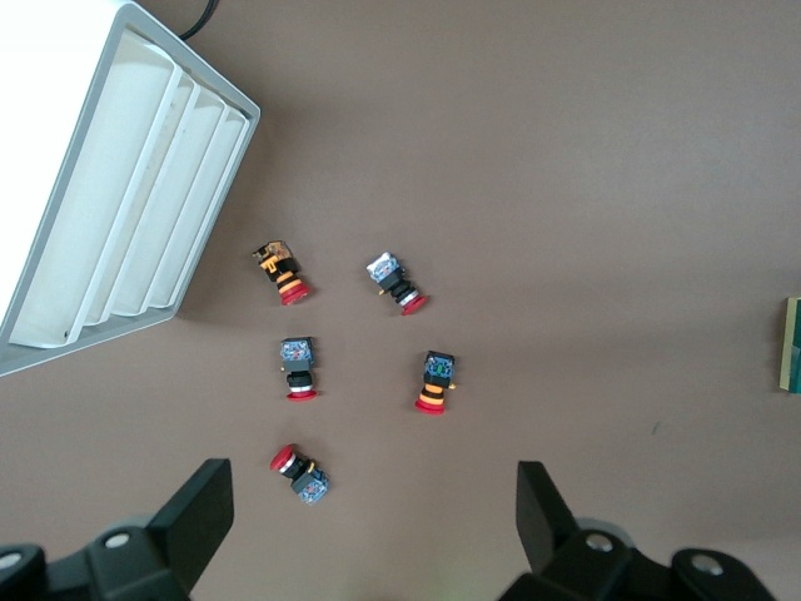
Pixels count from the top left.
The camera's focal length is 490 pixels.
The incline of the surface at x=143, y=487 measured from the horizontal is 0°.
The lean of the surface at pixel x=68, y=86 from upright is 88°.
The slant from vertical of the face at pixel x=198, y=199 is 1°.
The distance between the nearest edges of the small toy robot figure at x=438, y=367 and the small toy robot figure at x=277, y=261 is 6.6 inches.
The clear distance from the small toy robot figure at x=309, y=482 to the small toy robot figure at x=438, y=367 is 6.2 inches.
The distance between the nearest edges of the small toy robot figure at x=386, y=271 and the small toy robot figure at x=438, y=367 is 2.1 inches.
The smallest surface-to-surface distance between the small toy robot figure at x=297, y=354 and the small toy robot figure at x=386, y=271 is 4.3 inches.
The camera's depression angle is 83°.
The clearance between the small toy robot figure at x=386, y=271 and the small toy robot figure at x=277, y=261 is 3.0 inches.
